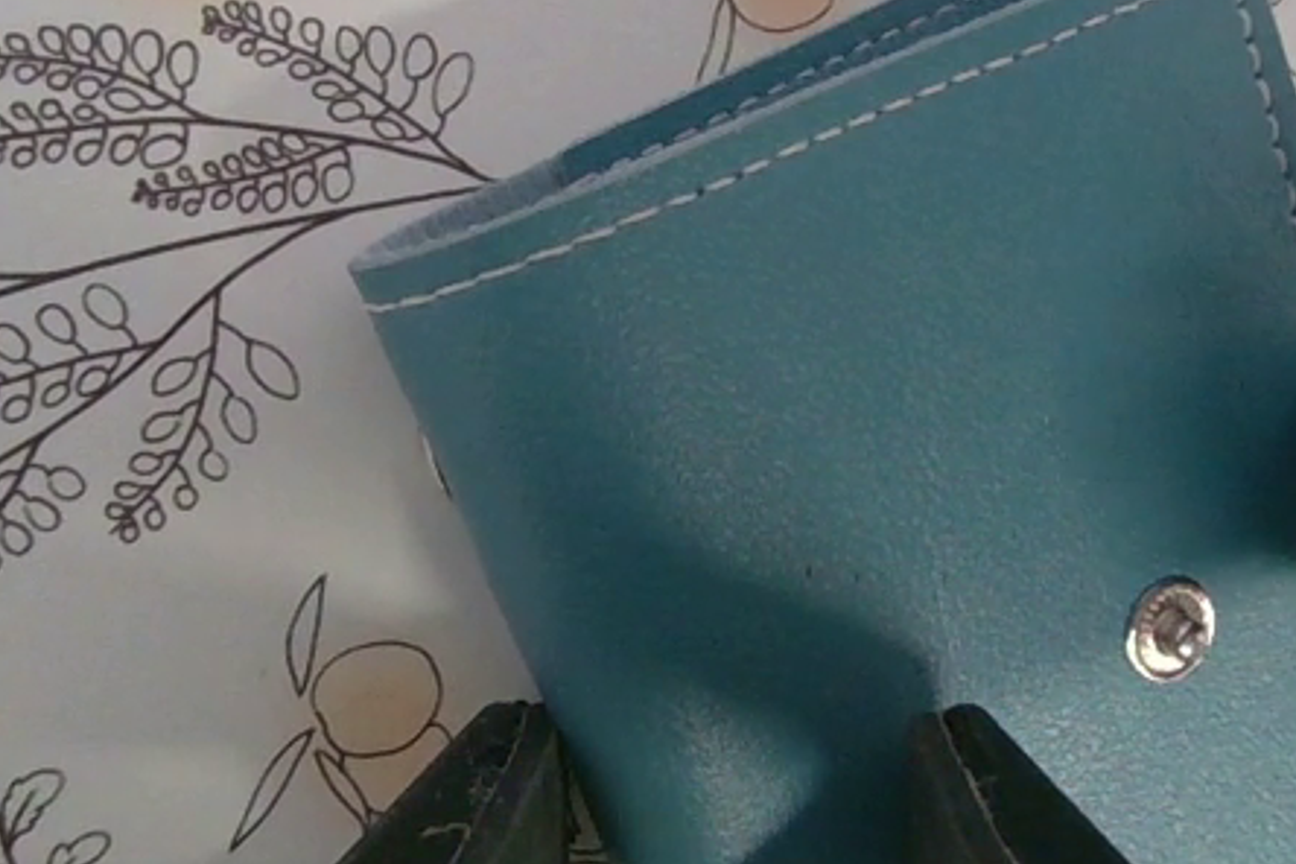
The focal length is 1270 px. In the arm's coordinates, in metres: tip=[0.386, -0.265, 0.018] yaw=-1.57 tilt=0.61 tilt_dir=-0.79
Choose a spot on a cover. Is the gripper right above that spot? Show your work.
Cover: pixel (874, 439)
Spot straight below the gripper: (739, 774)
Offset right in the picture ≈ 0.006 m
Offset up in the picture ≈ 0.025 m
Picture right, in the arm's axes = (cos(yaw), sin(yaw)) = (cos(-1.57), sin(-1.57)) = (0.001, -1.000)
Picture up, in the arm's axes = (-sin(yaw), cos(yaw)) = (1.000, 0.001)
Move = offset right · picture right + offset up · picture up = 0.006 · (0.001, -1.000) + 0.025 · (1.000, 0.001) = (0.025, -0.006) m
Goal = tip + move = (0.386, -0.265) + (0.025, -0.006) = (0.411, -0.271) m
Distance to move = √(0.025² + (-0.006)²) = 0.026 m
Lined up (within 0.02 m)? 0.026 ≥ 0.02, so no
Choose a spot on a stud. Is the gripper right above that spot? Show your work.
Stud: pixel (1169, 629)
Spot straight below the gripper: (739, 774)
Offset right in the picture ≈ 0.034 m
Offset up in the picture ≈ 0.008 m
Picture right, in the arm's axes = (cos(yaw), sin(yaw)) = (cos(-1.57), sin(-1.57)) = (0.001, -1.000)
Picture up, in the arm's axes = (-sin(yaw), cos(yaw)) = (1.000, 0.001)
Move = offset right · picture right + offset up · picture up = 0.034 · (0.001, -1.000) + 0.008 · (1.000, 0.001) = (0.008, -0.034) m
Goal = tip + move = (0.386, -0.265) + (0.008, -0.034) = (0.394, -0.299) m
Distance to move = √(0.008² + (-0.034)²) = 0.035 m
Lined up (within 0.02 m)? 0.035 ≥ 0.02, so no
